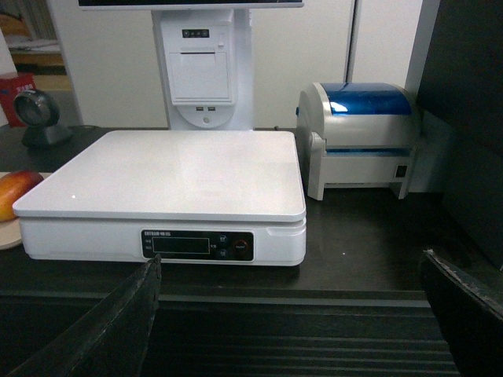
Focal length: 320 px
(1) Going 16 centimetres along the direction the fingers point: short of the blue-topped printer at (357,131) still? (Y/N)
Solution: Y.
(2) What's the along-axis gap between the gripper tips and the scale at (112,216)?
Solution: 22.6 centimetres.
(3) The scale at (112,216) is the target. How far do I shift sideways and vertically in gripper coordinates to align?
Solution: Left: 18.1 centimetres; down: 13.3 centimetres.
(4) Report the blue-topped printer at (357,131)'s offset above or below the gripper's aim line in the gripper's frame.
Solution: Down: 8.7 centimetres.
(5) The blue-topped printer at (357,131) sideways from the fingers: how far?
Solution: Right: 13.4 centimetres.
